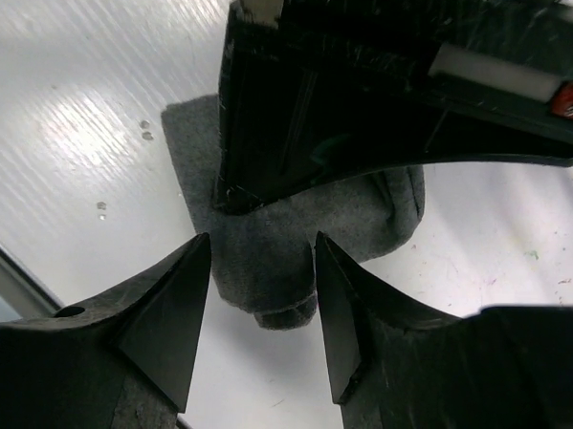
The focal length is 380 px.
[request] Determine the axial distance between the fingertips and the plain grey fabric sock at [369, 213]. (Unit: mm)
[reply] Roughly 27 mm.
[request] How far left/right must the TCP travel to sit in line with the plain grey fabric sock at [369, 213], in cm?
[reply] Right: 5.0 cm.
